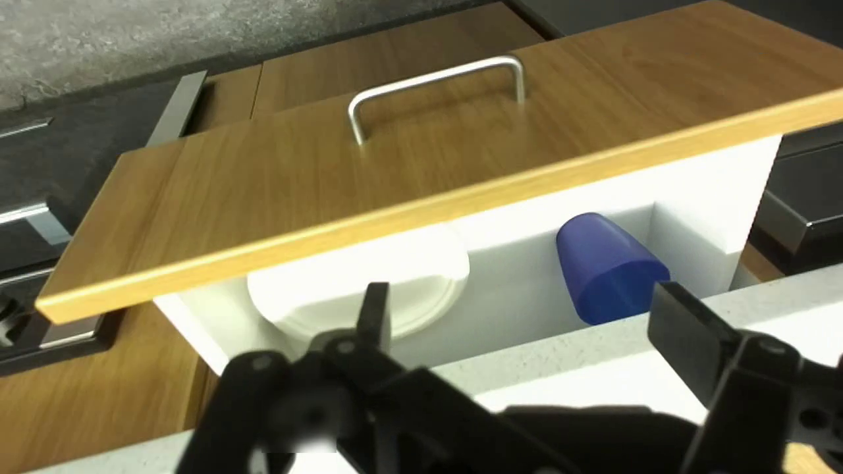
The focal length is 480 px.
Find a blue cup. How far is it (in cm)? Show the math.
Location: (605, 270)
Edge pixels: (563, 276), (652, 253)
Span in the image = sqrt((652 - 563)**2 + (276 - 253)**2) = 92 px
Real span ~ 6.4 cm
Distance from the camera = focal length * real span / span in the image = 480 * 6.4 / 92 = 33.4 cm
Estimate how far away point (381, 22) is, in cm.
99.8
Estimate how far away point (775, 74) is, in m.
0.256
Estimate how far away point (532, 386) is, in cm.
28.0
